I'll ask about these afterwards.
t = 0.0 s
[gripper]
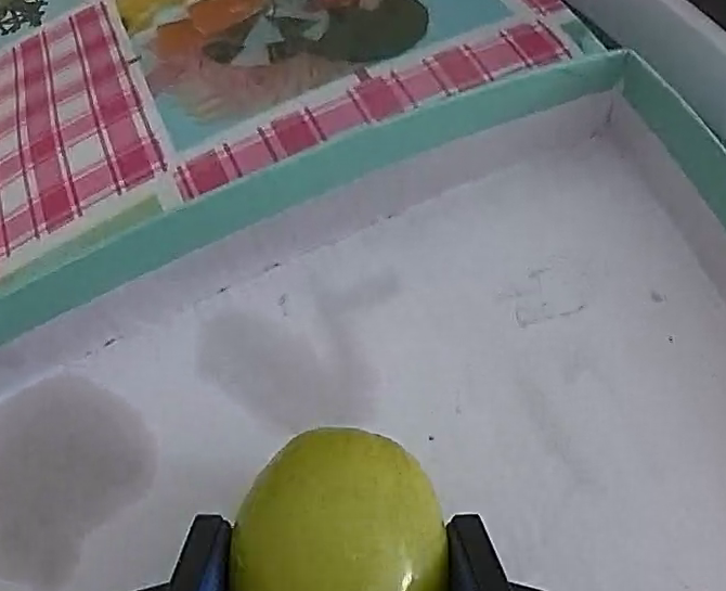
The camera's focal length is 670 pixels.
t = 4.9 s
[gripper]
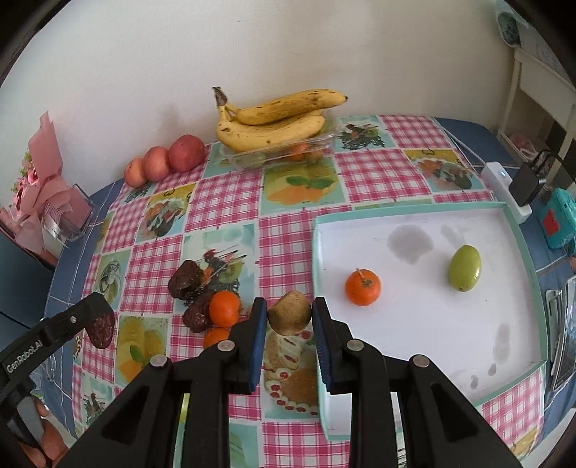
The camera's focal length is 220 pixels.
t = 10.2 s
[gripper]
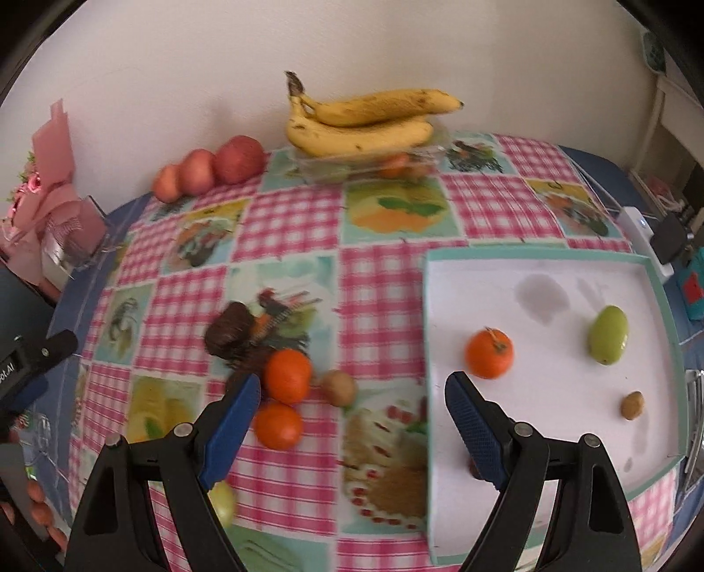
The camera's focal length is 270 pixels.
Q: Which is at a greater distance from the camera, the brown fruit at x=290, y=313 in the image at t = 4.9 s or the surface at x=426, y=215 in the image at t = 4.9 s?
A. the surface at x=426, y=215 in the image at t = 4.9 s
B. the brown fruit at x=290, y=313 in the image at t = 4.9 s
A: A
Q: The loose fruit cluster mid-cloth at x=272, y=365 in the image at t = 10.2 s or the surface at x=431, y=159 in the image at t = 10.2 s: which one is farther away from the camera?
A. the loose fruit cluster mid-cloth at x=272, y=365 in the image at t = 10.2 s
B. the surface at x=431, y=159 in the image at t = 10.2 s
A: B
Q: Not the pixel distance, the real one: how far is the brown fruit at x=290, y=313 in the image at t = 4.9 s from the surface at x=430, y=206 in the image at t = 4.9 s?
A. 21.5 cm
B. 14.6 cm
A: A
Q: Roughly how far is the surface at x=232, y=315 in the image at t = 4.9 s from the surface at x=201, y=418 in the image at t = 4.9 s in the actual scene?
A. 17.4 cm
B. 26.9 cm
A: A
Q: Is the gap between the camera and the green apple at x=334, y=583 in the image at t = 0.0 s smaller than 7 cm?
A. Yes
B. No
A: B
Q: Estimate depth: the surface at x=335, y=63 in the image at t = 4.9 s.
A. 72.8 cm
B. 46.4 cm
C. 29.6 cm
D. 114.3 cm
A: C
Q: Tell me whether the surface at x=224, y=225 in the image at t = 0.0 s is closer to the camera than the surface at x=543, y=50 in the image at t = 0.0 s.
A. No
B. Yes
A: B
